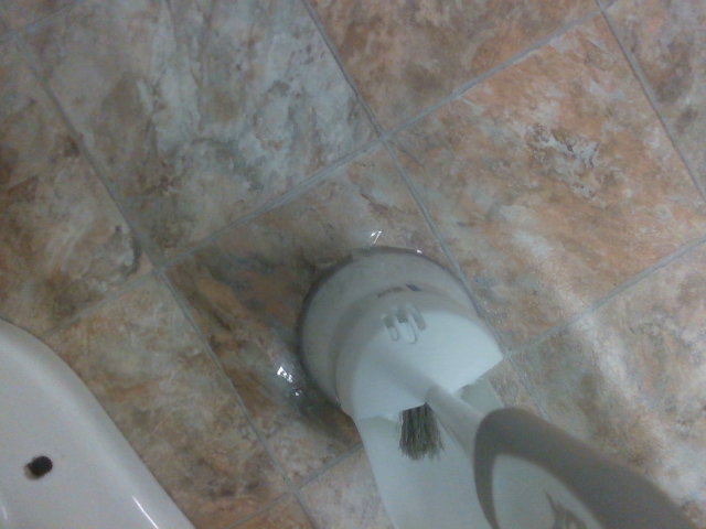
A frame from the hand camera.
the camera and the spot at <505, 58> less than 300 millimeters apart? No
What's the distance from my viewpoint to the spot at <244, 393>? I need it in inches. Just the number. 16.3
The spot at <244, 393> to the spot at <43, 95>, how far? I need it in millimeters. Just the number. 211
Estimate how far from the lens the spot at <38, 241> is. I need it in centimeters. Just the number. 39.4
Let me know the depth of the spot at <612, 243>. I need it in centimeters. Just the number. 43.3
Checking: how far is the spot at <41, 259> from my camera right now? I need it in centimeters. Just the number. 39.5
